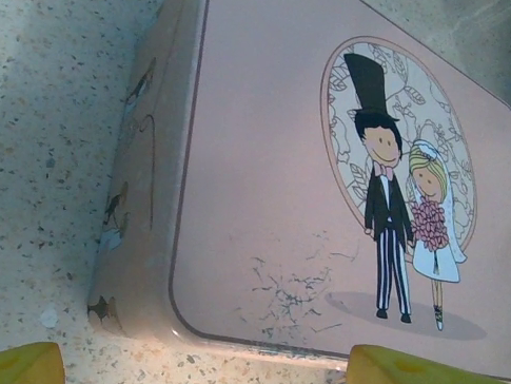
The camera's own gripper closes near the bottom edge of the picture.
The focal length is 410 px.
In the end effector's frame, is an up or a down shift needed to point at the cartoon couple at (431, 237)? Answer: Move down.
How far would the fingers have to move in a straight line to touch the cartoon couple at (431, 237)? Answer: 14.8 centimeters from the fingertips.
